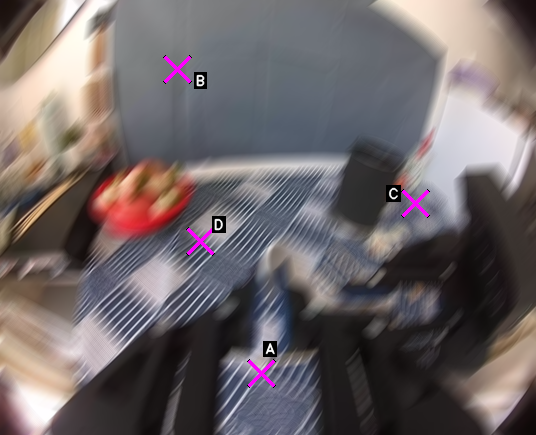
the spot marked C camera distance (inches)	20.5
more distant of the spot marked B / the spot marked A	spot marked B
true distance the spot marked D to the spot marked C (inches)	23.9
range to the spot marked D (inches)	12.9
